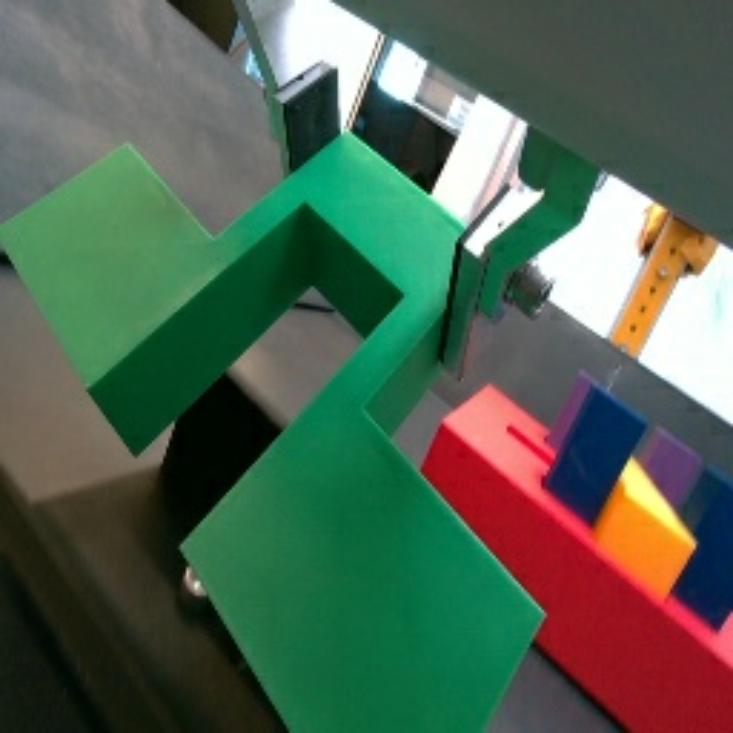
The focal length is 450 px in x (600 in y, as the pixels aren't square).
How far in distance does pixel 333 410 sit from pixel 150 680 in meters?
0.076

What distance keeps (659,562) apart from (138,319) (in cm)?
25.9

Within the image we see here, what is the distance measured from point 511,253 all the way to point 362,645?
6.7cm

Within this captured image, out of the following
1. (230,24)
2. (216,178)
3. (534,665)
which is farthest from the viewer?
(230,24)

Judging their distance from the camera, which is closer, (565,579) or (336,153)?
(336,153)

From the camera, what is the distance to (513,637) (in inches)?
3.15

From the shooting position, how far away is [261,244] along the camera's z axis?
0.408 ft

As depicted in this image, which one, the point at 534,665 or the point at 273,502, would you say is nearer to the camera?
the point at 273,502

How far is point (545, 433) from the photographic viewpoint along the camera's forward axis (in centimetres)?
43.1

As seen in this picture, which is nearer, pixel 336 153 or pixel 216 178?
pixel 336 153

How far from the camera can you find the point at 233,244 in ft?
0.399

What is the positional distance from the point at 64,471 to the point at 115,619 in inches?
2.38

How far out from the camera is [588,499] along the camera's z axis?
260 mm

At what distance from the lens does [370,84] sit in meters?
3.648

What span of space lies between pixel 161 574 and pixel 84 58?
301 millimetres

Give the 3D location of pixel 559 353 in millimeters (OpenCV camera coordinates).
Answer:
(236, -11, 521)

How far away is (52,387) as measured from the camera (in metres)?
0.191

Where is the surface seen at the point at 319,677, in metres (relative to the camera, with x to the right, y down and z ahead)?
(-0.007, 0.040, 0.077)

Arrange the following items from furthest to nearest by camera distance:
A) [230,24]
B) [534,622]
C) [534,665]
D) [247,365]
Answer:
[230,24] → [247,365] → [534,665] → [534,622]

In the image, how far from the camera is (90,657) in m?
0.115

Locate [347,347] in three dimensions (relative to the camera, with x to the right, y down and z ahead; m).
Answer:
(-0.012, -0.016, 0.516)

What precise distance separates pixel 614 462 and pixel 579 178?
0.213 metres

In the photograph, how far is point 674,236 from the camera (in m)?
0.524
